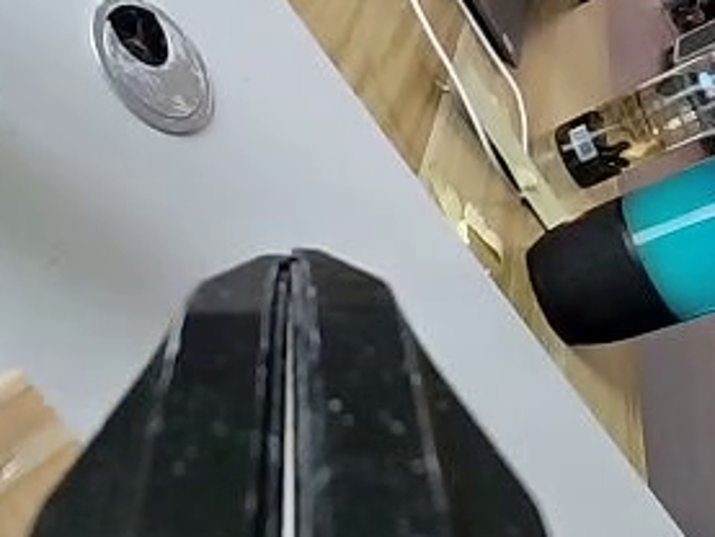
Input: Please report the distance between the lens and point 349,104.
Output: 15.8 in.
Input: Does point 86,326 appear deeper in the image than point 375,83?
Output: No.
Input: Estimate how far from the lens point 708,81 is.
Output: 26.7 in.
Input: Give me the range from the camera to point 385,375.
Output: 2.9 in.
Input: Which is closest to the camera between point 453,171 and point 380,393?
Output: Point 380,393.
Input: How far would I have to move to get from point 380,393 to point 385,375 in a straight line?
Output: 0.1 in.
